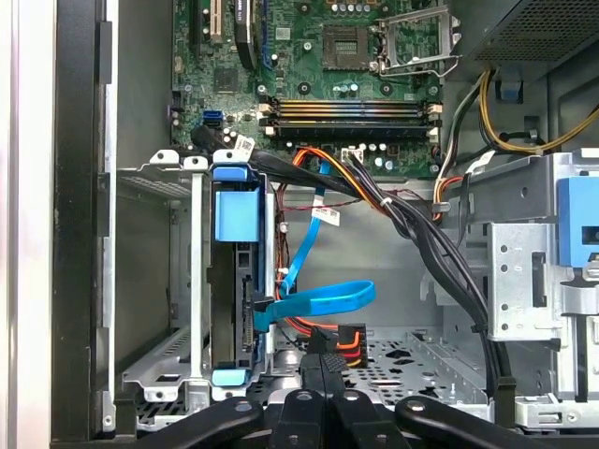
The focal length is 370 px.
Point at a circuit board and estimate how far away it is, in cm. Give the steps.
Pixel: (321, 42)
Edges: (173, 88), (440, 88)
Apparent size = 440 - 173 = 267 px
Physical size ≈ 24.3 cm
Depth = focal length × physical size / apparent size = 370 × 24.3 / 267 = 33.7 cm
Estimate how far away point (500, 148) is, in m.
0.307
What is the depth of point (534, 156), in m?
0.203
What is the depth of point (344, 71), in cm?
33.9
